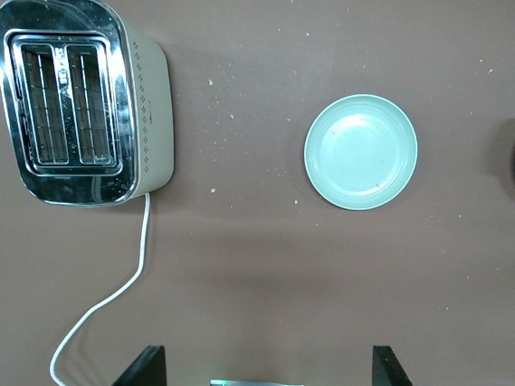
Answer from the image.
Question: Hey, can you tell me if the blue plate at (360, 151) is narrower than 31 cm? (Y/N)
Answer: Y

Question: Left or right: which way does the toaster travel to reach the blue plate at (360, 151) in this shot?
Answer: Right

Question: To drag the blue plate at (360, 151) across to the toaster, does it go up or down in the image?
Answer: Up

